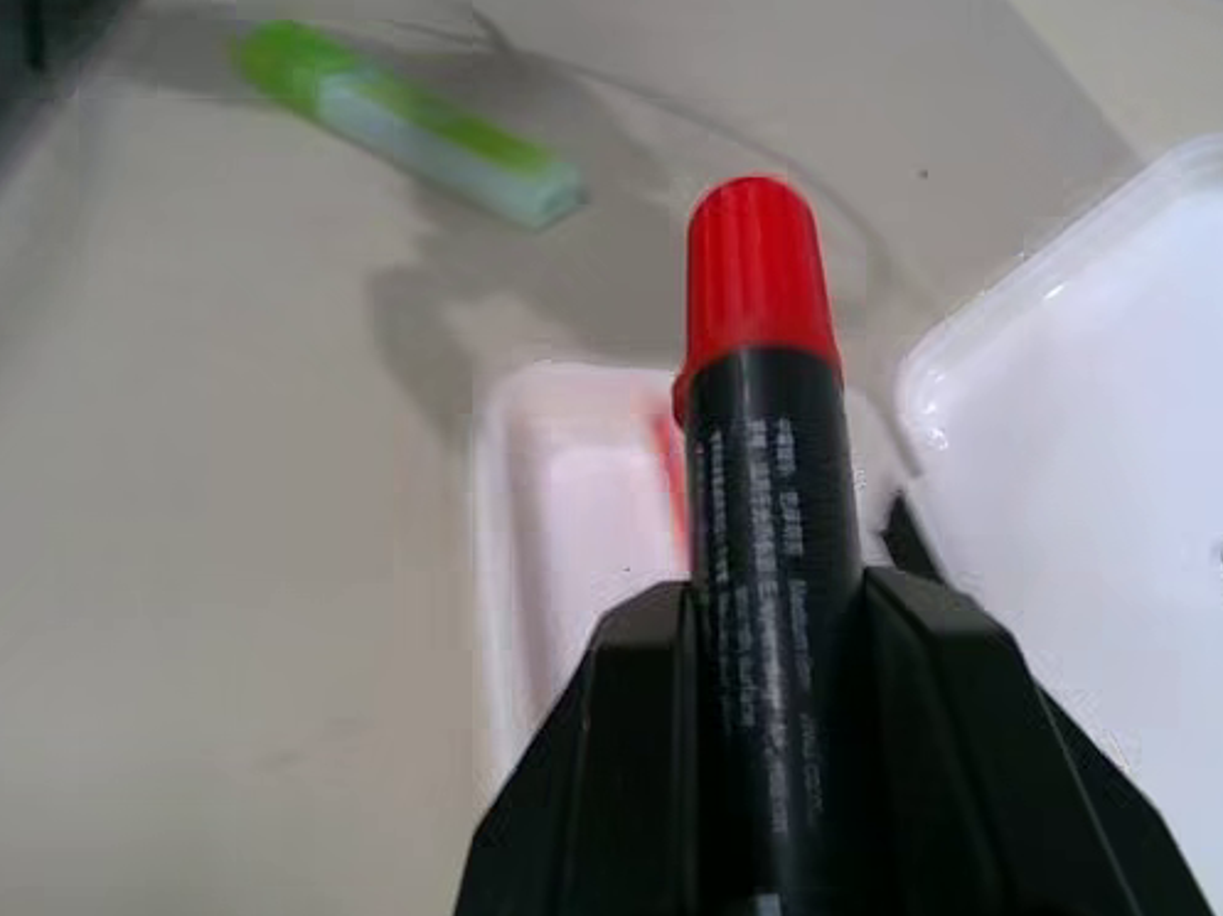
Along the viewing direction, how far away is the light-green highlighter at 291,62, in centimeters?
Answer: About 29.6 cm
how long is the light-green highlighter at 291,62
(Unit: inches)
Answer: About 4.6 in
